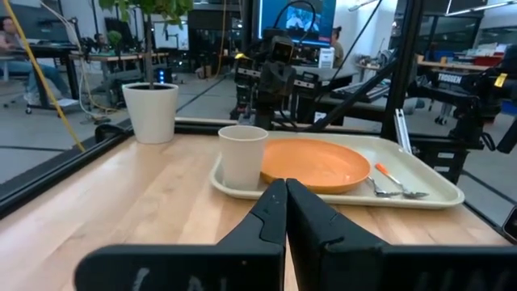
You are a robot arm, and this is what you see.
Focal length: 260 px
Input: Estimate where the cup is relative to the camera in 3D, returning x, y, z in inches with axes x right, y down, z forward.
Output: (-0.7, -0.4, 15.8)
